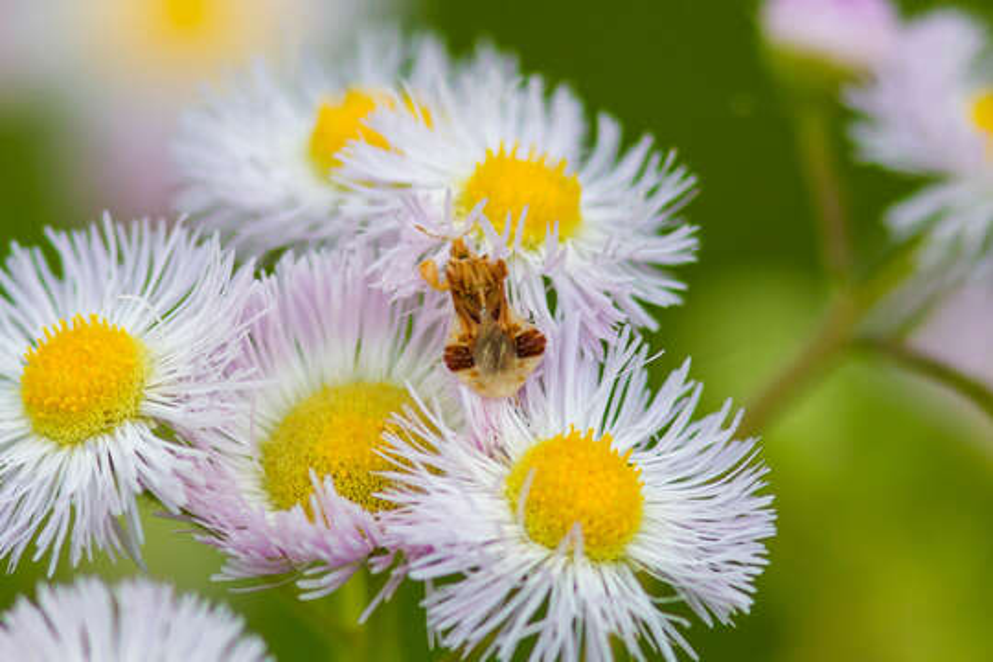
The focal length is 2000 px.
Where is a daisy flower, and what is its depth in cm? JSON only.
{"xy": [528, 195], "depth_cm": 10.9}
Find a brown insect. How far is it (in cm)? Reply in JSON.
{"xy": [484, 324], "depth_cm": 9.9}
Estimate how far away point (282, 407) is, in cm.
10.4
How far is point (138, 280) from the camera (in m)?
0.11
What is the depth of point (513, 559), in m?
0.09
